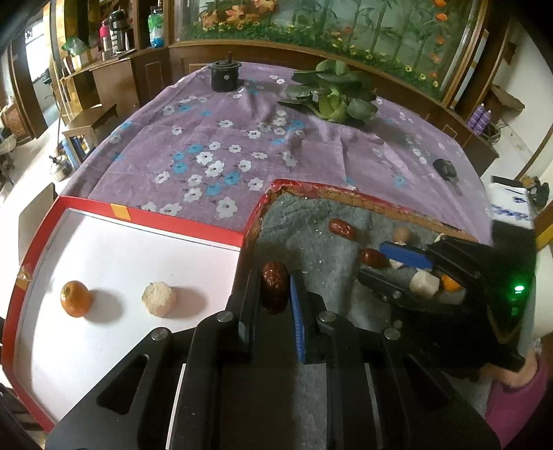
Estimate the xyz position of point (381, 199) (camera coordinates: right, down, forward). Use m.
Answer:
(0.138, -0.033, 0.248)

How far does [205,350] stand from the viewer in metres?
0.061

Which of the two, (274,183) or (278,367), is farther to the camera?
(274,183)

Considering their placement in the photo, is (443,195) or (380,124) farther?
(380,124)

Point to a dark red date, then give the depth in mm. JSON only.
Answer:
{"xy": [274, 282], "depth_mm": 112}

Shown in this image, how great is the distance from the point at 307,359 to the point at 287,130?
31.9 centimetres

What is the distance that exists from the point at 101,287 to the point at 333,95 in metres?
0.420

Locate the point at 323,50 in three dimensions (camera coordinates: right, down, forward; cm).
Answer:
(27.8, -99.0, 87.1)

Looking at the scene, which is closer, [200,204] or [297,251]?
[297,251]

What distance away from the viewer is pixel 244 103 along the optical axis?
351 millimetres

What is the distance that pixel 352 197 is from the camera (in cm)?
24.0

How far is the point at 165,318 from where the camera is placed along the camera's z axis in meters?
0.144

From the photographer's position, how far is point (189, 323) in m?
0.146

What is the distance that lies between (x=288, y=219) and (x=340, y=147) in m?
0.171

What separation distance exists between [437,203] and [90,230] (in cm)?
49.2

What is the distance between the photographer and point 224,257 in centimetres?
18.5

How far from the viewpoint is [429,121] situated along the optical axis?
1.036m

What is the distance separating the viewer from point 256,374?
5.29 inches
